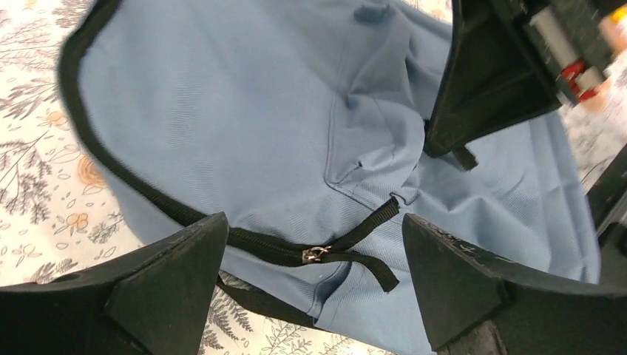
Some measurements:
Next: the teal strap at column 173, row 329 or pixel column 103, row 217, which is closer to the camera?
Can't see any teal strap
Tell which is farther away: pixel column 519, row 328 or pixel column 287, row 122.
pixel column 287, row 122
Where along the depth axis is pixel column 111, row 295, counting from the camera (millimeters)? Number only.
68
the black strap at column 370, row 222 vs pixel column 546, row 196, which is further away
pixel column 546, row 196
